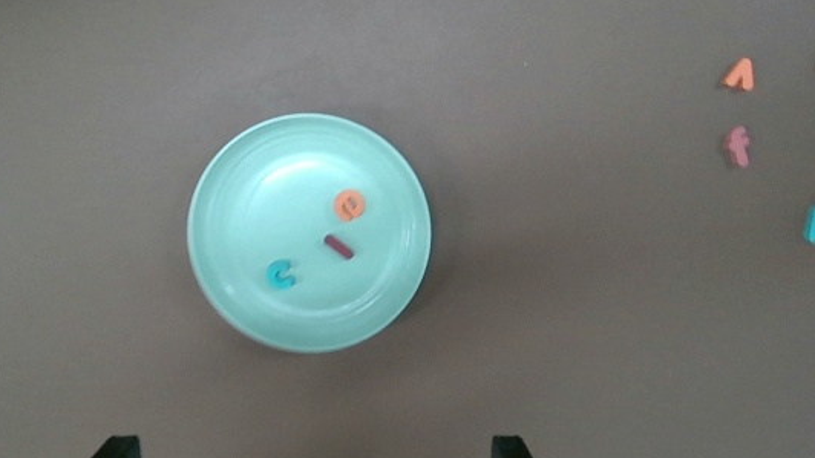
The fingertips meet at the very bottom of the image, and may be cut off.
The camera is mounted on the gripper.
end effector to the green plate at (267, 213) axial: 34cm.
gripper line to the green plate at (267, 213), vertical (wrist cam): 4cm up.
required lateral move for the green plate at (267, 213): Left.
